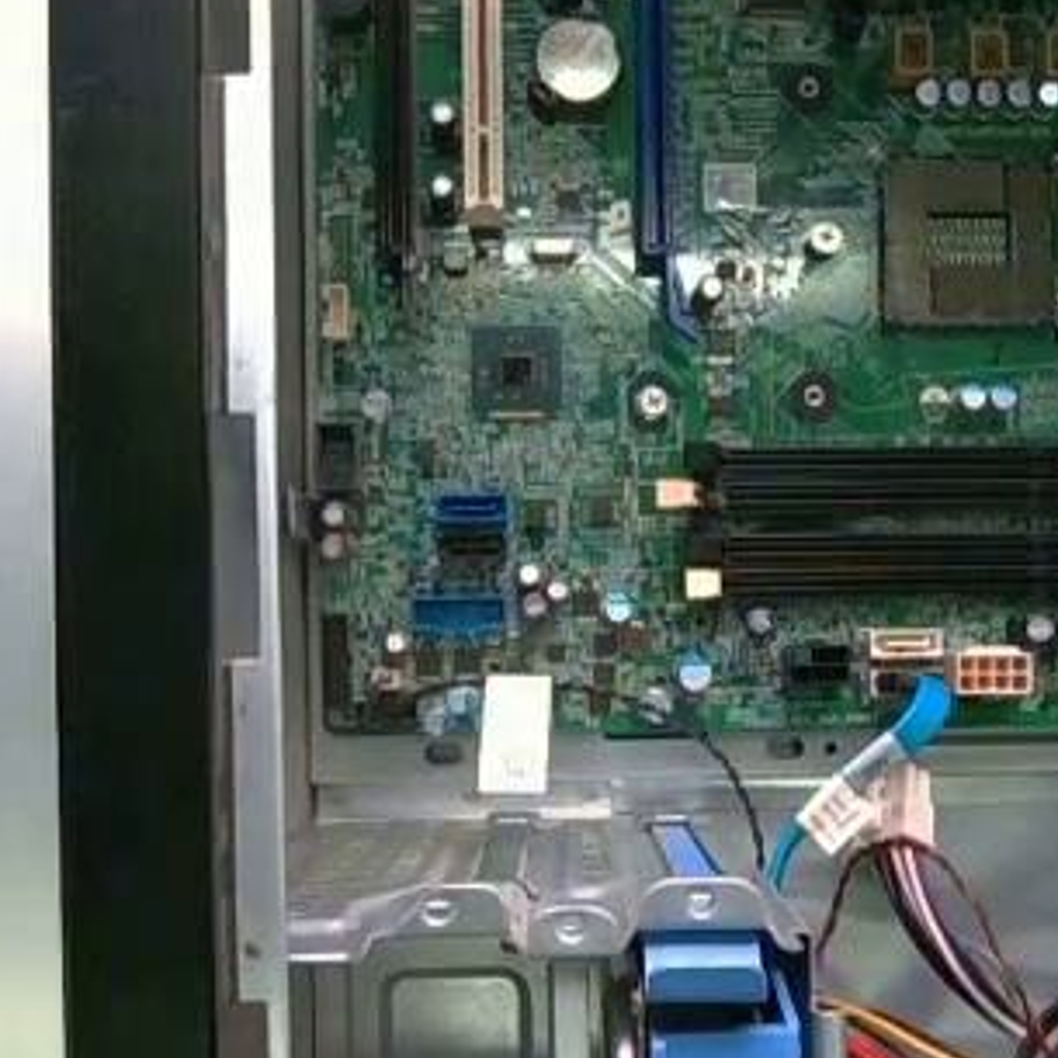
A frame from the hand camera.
Compute the depth of the chip at x=969, y=241 in camera coordinates. No need to be exact.
=> Approx. 33 cm
What's the grasp width for the chip at x=969, y=241? No need to be exact.
=> Approx. 4 cm
